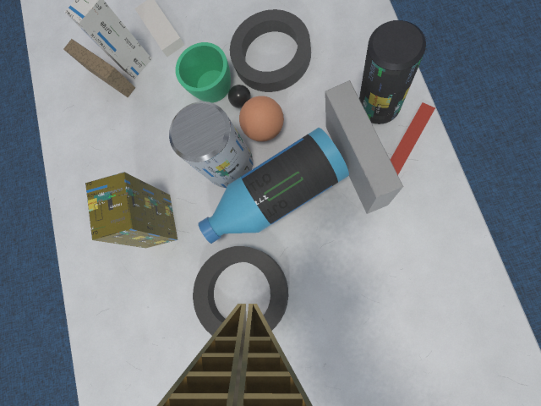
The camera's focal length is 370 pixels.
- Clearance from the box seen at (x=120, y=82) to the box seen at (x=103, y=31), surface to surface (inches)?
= 0.4
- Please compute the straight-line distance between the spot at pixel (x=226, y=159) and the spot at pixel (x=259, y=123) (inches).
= 3.0
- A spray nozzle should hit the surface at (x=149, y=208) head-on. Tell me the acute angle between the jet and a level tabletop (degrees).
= 0
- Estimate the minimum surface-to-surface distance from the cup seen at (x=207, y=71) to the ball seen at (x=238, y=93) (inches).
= 0.2
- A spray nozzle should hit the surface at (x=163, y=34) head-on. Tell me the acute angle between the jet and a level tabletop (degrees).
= 90
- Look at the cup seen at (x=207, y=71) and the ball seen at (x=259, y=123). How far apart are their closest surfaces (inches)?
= 1.6
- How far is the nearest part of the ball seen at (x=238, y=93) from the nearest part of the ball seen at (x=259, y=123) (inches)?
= 0.4
